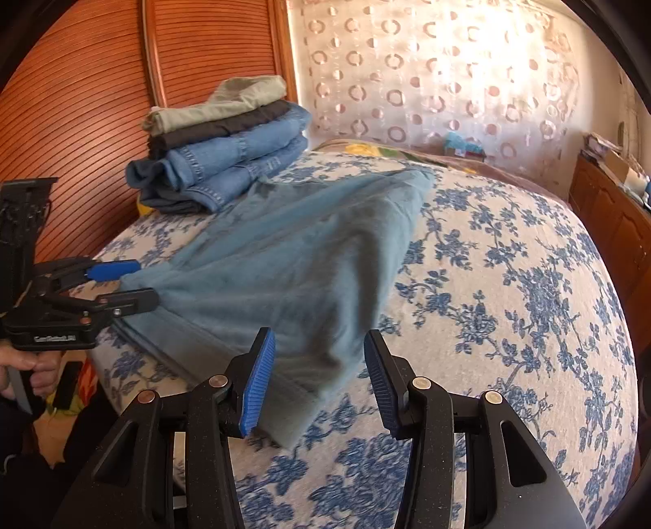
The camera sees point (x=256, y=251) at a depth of 20.7 cm.
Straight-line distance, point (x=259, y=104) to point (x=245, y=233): 22.0 cm.
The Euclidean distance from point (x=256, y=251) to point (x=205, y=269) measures 4.5 cm.
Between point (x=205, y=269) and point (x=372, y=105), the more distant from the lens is point (x=372, y=105).
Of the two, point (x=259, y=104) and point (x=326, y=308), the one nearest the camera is point (x=326, y=308).
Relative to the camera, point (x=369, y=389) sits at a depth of 12.8 cm.
